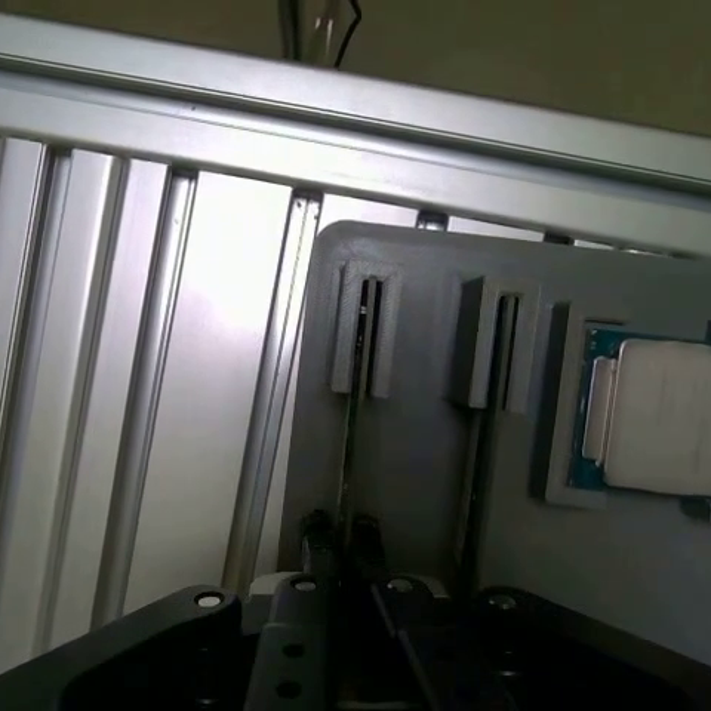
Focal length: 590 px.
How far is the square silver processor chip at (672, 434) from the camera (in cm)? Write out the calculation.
True size ≈ 4.1 cm
Edges: (666, 492), (682, 343)
Size in pixels = √((682 − 666)² + (492 − 343)²) = 150 px
Distance = focal length × true size / size in pixels = 590 × 4.1 / 150 = 16.1 cm
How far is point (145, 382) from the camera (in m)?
0.186
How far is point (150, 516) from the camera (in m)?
0.186
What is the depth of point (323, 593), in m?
0.106
